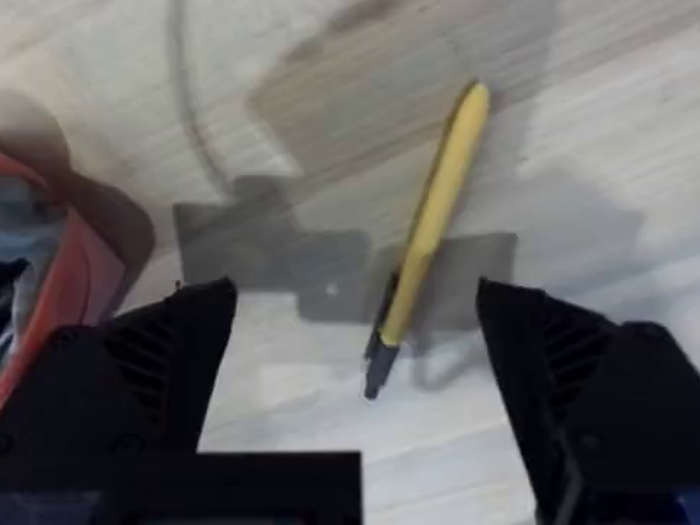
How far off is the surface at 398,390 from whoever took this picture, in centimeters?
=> 25.8 centimeters
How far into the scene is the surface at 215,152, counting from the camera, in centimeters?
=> 20.9 centimeters
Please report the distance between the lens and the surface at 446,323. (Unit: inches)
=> 9.4 inches
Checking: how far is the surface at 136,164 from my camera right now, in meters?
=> 0.212 meters
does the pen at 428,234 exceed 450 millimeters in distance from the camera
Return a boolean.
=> False
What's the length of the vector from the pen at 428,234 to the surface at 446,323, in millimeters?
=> 49 millimeters
